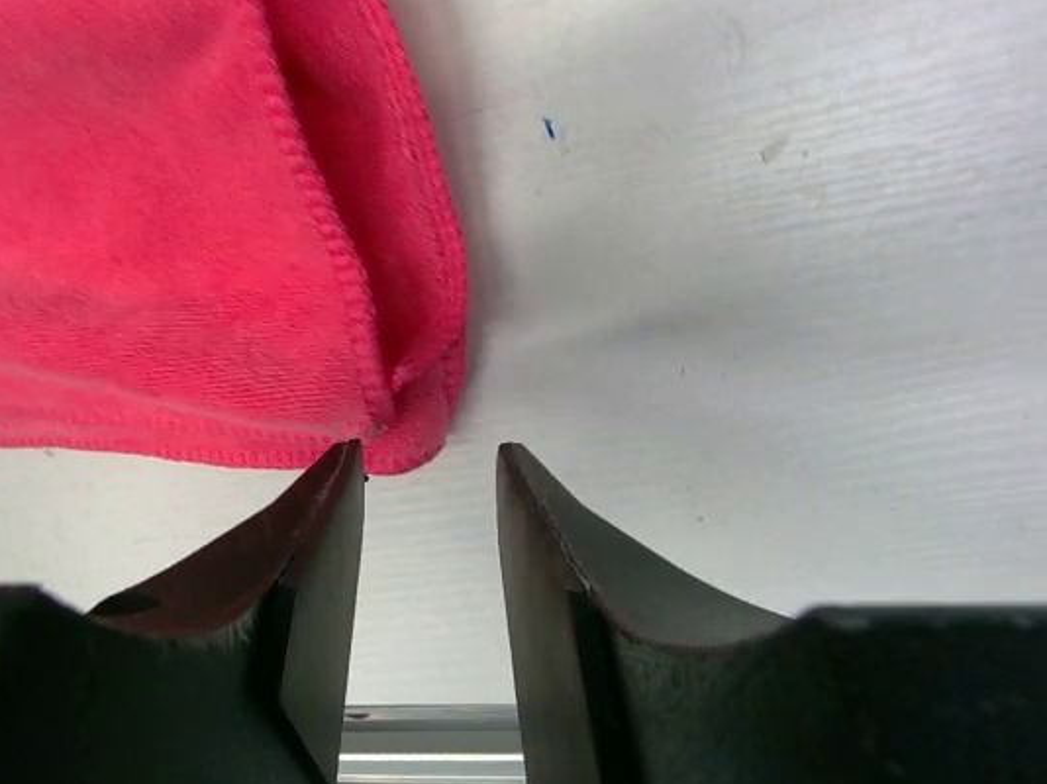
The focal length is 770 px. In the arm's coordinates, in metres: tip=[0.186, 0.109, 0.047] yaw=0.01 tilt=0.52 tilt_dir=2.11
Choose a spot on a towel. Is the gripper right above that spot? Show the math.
Towel: pixel (120, 198)
Going straight down, the gripper lands at: (476, 377)
Gap right in the picture: about -0.079 m
Gap up in the picture: about 0.041 m
Picture right, in the arm's axes = (cos(yaw), sin(yaw)) = (cos(0.01), sin(0.01)) = (1.000, 0.010)
Picture up, in the arm's axes = (-sin(yaw), cos(yaw)) = (-0.010, 1.000)
Move = gap right * picture right + gap up * picture up = -0.079 * (1.000, 0.010) + 0.041 * (-0.010, 1.000) = (-0.079, 0.040) m
Target = tip + move = (0.186, 0.109) + (-0.079, 0.040) = (0.107, 0.149) m
Distance to move = sqrt((-0.079)^2 + 0.040^2) = 0.089 m
Lined up (within 0.02 m)? 0.089 >= 0.02, so no
